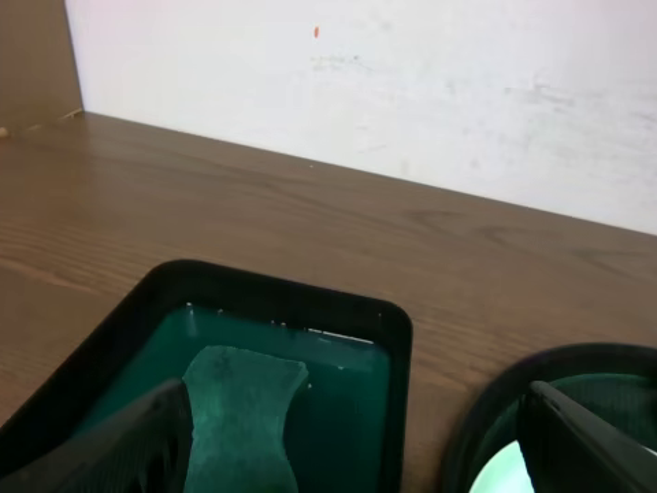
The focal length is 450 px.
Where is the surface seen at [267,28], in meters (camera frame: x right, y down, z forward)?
(-0.074, -0.267, 0.548)

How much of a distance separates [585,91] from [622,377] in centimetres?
33.0

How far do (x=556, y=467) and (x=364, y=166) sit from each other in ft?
1.803

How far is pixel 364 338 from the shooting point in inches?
12.90

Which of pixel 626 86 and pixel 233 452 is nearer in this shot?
pixel 233 452

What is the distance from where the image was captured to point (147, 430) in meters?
0.080

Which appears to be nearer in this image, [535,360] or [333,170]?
[535,360]

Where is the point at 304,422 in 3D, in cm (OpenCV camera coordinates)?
(-1.4, 10.7, 27.1)

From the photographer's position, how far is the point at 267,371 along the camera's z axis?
263 millimetres

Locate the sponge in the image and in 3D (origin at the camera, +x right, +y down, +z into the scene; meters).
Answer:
(241, 410), at (-0.046, 0.088, 0.241)

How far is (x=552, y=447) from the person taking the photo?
0.079m

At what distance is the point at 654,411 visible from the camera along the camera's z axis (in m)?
0.300

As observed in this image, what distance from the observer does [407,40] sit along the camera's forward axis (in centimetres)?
51.2

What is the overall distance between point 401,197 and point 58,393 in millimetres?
416

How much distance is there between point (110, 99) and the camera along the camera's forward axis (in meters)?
0.661

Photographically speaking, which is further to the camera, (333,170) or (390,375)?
(333,170)

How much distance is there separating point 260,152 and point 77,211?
0.254m

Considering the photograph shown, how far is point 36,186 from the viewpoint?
483mm
